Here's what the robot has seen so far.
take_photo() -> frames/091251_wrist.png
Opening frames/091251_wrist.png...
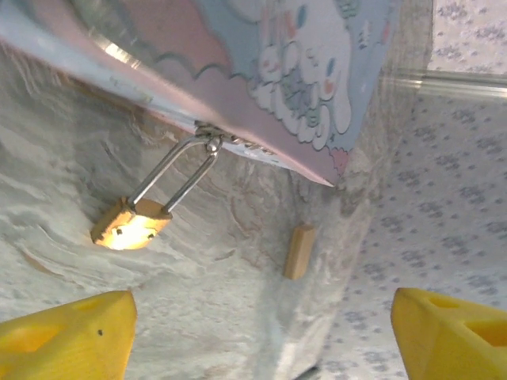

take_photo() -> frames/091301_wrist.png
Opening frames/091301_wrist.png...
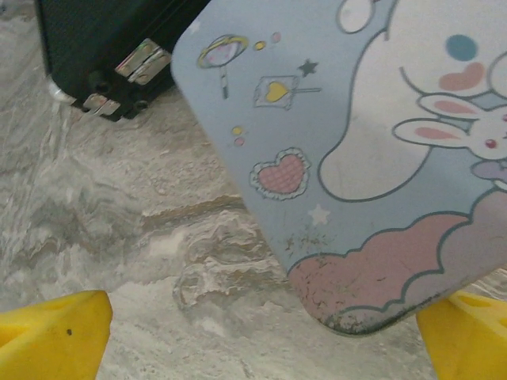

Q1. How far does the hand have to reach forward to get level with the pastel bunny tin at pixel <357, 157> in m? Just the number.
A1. 0.010

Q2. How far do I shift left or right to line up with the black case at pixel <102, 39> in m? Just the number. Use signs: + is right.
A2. -0.094

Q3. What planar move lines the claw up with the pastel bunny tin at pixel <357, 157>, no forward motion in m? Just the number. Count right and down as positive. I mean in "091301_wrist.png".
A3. (0.025, -0.044)

